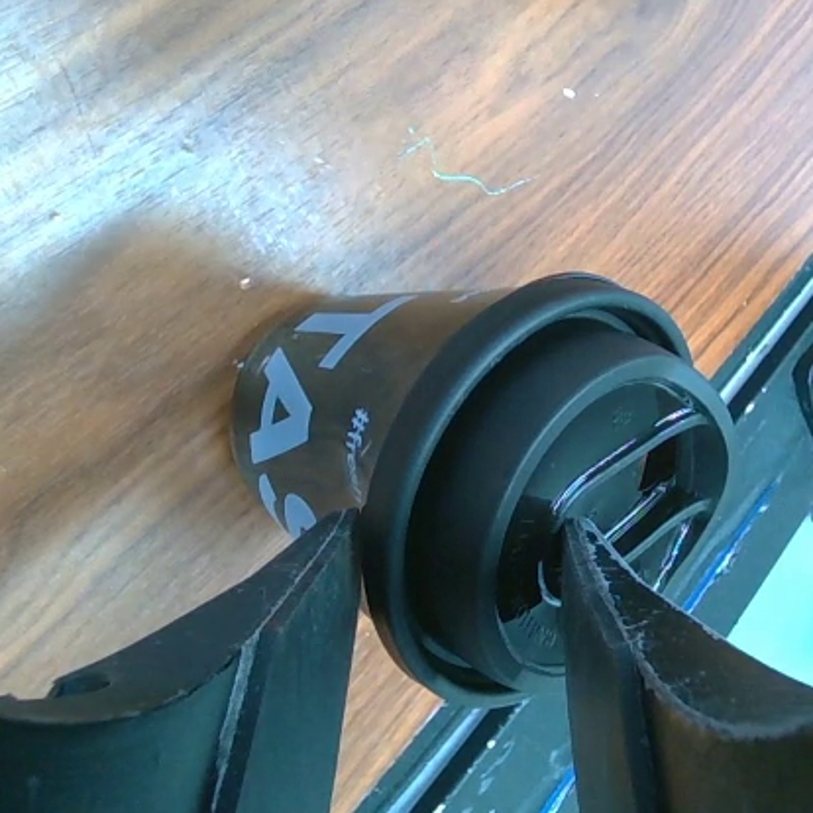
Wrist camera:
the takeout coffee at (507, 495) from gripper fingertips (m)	0.03
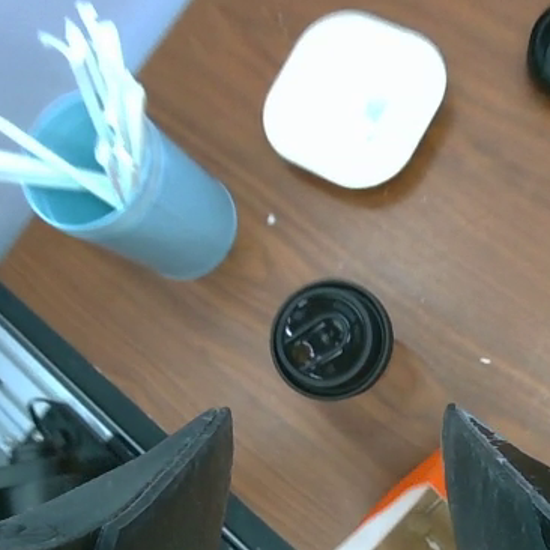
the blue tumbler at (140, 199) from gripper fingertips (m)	0.32
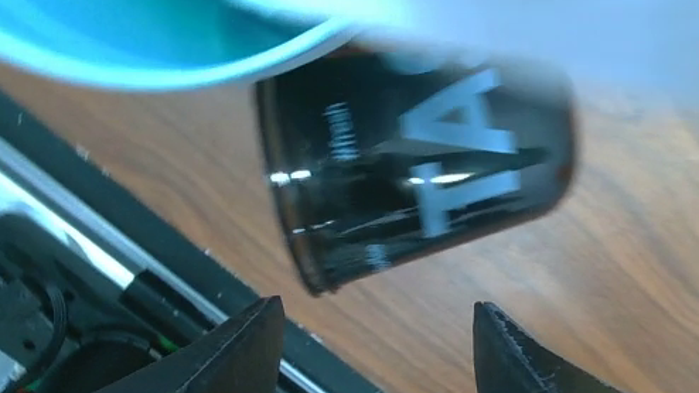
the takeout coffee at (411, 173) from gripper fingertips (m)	0.05
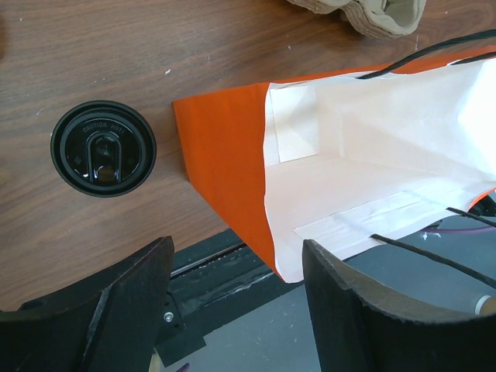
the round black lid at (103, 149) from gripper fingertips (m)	0.18
